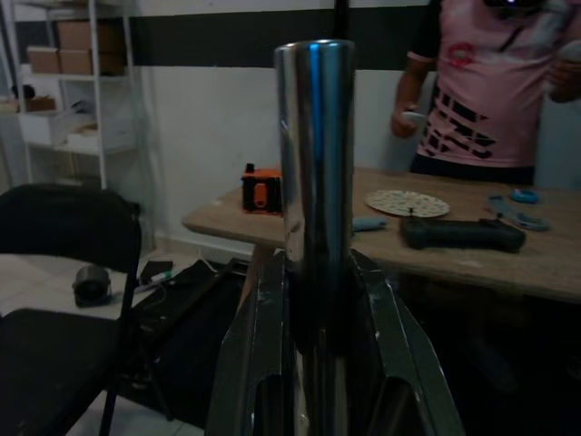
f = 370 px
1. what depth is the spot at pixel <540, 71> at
88.2 cm.
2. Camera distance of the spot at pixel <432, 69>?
The spot at pixel <432, 69> sits about 107.4 cm away.
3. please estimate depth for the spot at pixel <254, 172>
It's roughly 74.4 cm from the lens.
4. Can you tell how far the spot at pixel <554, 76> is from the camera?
Roughly 84.6 cm from the viewpoint.
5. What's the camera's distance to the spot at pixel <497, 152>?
Its depth is about 97.8 cm.
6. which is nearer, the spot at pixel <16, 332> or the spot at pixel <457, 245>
the spot at pixel <457, 245>
